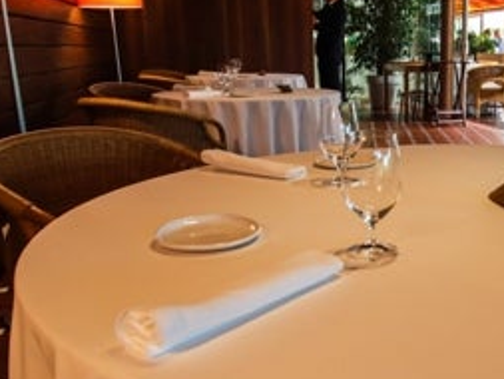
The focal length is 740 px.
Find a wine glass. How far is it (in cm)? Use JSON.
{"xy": [373, 202], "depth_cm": 93.2}
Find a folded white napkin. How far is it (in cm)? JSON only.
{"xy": [220, 310], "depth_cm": 73.8}
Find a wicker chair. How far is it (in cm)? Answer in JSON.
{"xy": [68, 170], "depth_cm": 169.0}
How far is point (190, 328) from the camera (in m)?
0.70
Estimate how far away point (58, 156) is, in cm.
167.1
